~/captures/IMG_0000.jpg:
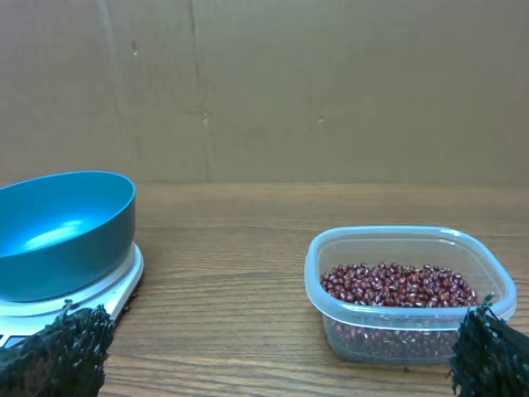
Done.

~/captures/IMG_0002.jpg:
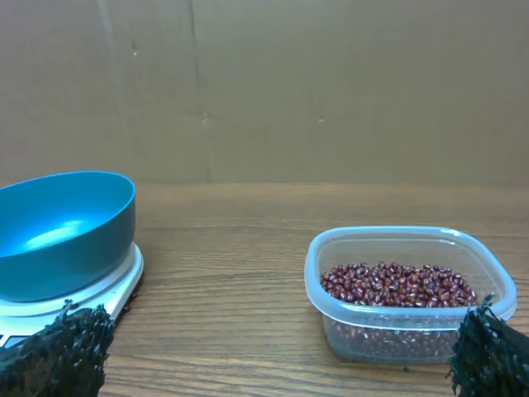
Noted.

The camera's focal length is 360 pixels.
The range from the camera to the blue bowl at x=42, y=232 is 417 millimetres.
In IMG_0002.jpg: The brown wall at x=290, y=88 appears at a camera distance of 561 millimetres.
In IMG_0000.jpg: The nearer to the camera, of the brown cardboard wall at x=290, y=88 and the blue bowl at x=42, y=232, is the blue bowl.
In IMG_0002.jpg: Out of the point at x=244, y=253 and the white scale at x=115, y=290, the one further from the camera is the point at x=244, y=253.
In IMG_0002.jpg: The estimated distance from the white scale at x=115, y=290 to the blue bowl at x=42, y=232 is 131 millimetres.
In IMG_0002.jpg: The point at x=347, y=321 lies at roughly 247 millimetres from the camera.
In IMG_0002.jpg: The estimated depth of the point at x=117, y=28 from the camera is 554 millimetres.
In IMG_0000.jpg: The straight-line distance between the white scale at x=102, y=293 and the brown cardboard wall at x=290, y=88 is 390 millimetres.
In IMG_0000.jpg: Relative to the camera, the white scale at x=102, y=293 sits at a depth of 353 millimetres.
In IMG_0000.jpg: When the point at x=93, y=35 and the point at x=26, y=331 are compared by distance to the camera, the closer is the point at x=26, y=331.
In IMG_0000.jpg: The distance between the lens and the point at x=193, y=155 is 635 millimetres.
